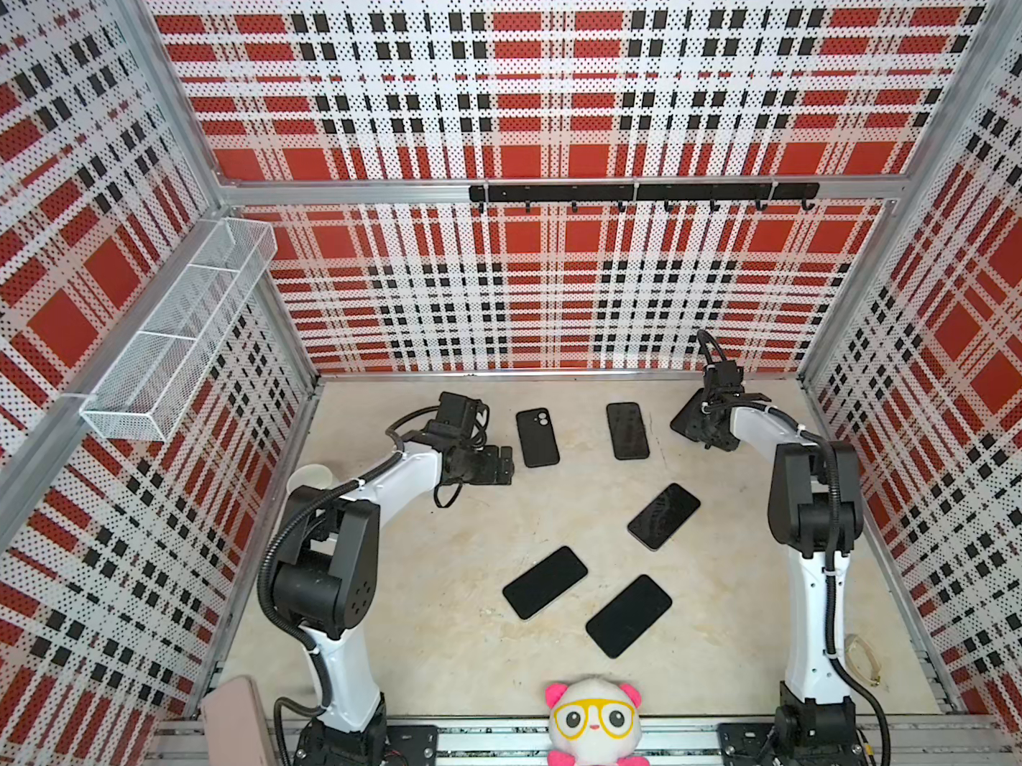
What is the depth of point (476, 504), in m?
1.02
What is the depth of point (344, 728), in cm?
63.1
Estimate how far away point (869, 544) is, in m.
0.99
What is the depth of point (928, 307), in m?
0.90
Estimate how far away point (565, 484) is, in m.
1.06
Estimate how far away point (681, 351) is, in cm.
125.4
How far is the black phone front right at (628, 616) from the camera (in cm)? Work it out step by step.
Opposite edges: (598, 645), (657, 586)
Physical size ≈ 14.2 cm
Apparent size = √((657 − 598)² + (645 − 586)²) = 83 px
Focal length ≈ 530 px
Distance from the camera = focal length × physical size / apparent size = 530 × 14.2 / 83 = 90.7 cm
